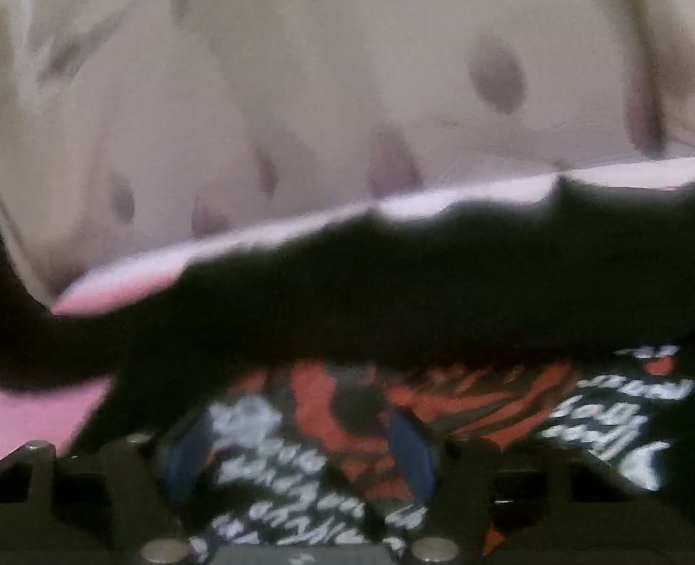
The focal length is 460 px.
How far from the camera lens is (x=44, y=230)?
24.20 inches

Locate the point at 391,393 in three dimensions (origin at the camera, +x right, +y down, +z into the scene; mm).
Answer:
(20, 49, 199)

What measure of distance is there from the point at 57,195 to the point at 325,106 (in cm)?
43.6

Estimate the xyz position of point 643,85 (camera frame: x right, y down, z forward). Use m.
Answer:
(0.291, -0.195, 0.350)

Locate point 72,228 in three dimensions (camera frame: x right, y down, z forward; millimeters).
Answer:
(-422, -91, 620)

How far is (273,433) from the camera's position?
198mm

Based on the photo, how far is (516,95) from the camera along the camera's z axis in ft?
1.324

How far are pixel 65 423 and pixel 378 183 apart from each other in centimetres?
38.3

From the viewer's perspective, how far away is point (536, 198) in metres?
0.369

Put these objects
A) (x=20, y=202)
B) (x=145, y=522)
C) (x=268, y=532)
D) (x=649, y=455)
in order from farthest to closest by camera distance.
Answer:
(x=20, y=202)
(x=268, y=532)
(x=649, y=455)
(x=145, y=522)

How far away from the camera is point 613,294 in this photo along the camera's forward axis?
0.190 meters

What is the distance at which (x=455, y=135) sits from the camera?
17.51 inches

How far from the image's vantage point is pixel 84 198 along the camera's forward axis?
23.51 inches

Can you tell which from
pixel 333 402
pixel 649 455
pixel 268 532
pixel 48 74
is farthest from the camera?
pixel 48 74

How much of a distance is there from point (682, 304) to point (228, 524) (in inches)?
8.45

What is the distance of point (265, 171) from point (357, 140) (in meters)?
0.115

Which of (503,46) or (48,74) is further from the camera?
(48,74)

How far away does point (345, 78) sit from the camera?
0.441 meters

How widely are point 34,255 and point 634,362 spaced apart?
797 millimetres

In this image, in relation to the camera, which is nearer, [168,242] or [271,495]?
[271,495]

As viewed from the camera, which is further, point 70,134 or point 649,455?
point 70,134

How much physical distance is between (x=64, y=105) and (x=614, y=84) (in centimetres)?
67.2

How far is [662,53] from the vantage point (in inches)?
12.03
